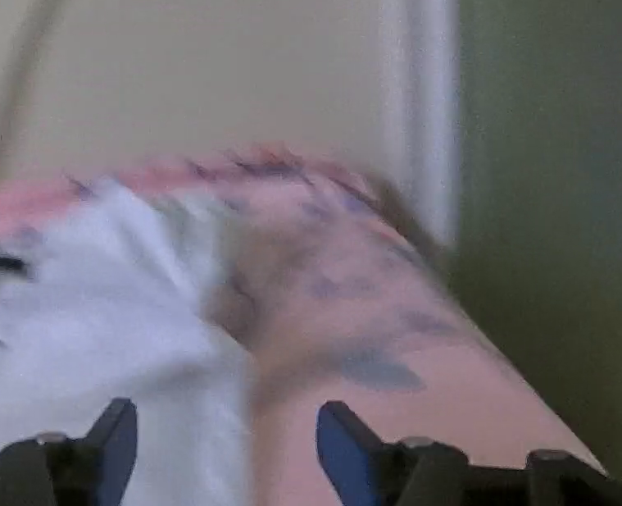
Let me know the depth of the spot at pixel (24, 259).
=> Around 0.358 m
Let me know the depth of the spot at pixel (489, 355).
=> Around 0.307 m
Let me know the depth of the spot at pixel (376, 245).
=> Around 0.433 m
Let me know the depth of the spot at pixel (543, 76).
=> Around 0.360 m
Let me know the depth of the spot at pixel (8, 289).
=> Around 0.340 m
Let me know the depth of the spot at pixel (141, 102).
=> Around 0.514 m
